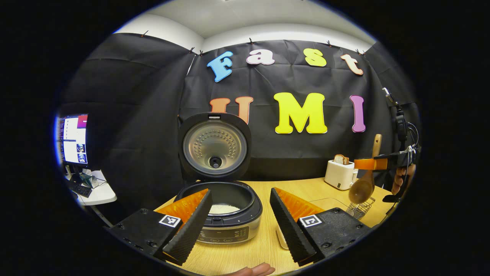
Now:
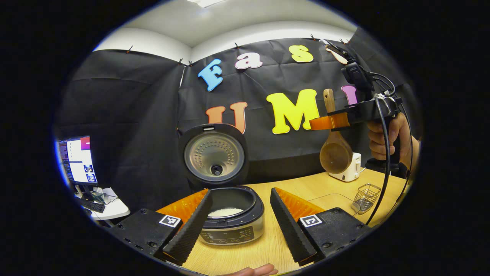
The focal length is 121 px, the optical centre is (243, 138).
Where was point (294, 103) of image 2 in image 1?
[301, 105]
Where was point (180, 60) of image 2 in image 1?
[192, 49]
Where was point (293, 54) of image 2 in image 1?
[307, 56]
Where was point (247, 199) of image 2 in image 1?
[245, 197]
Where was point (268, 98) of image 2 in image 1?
[275, 96]
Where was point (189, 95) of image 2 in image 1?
[195, 83]
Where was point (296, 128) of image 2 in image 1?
[299, 130]
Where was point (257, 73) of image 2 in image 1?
[267, 70]
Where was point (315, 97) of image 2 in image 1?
[323, 102]
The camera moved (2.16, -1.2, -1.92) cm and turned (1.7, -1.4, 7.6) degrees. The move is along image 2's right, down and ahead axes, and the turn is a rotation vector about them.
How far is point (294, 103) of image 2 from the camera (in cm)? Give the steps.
Same point in image 1: (301, 105)
Lens distortion: too large to triangulate
Depth ≈ 66.5 cm
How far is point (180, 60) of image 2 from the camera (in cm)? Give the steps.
Same point in image 1: (192, 49)
Lens distortion: too large to triangulate
Depth ≈ 87.2 cm
